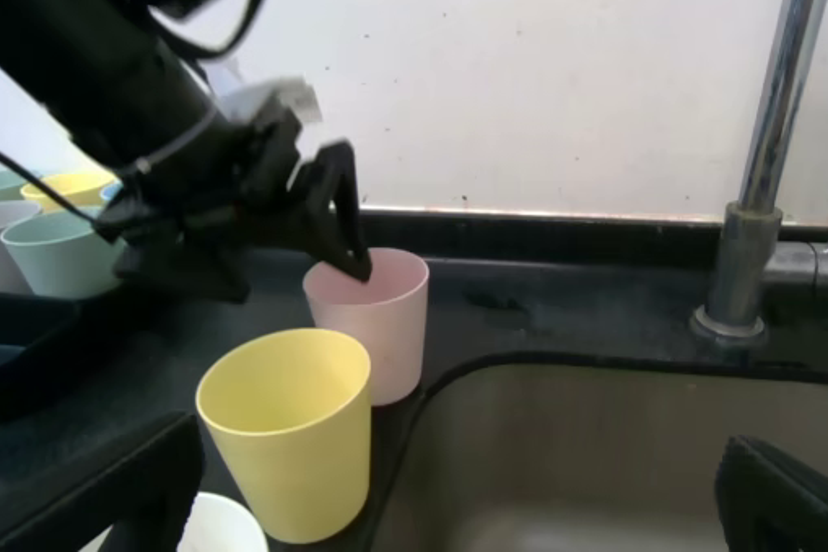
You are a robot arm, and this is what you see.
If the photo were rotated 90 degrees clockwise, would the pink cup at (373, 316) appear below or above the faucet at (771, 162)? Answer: Above.
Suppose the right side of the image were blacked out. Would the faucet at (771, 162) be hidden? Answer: Yes.
